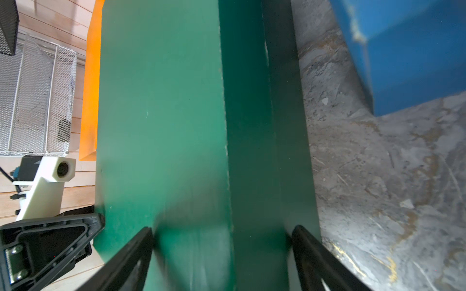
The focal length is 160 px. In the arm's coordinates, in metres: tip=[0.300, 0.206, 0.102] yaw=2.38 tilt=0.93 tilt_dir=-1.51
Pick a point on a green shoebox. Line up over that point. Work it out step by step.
Green shoebox: pixel (161, 101)
Where the gripper would land: (225, 236)
Offset right in the image: about -0.017 m
Offset up in the image: about 0.071 m
Image right, in the arm's axes = (cos(yaw), sin(yaw)) = (cos(2.38), sin(2.38)) = (-0.724, 0.690)
Image up, in the arm's axes = (-sin(yaw), cos(yaw)) = (-0.690, -0.724)
Move = offset right * image right + offset up * image up = -0.017 * (-0.724, 0.690) + 0.071 * (-0.690, -0.724) = (-0.037, -0.063) m
Goal = tip + move = (0.300, 0.206) + (-0.037, -0.063) = (0.263, 0.143) m
Distance to move = sqrt((-0.037)^2 + (-0.063)^2) = 0.073 m
Lined up to begin with (within 0.02 m)? 0.073 >= 0.02, so no
